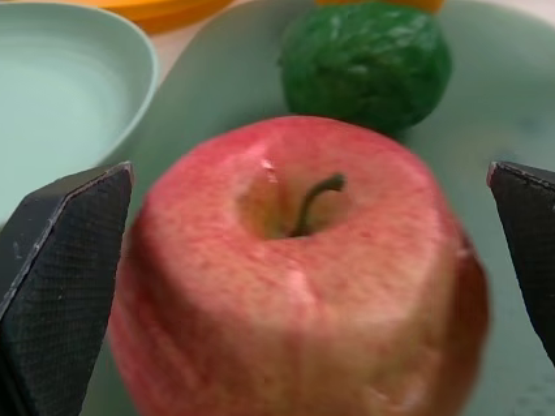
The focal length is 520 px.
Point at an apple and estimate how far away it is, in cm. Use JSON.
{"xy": [296, 303], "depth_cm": 8.0}
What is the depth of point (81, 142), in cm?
21.6
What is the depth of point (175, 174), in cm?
10.7
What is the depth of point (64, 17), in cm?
27.7
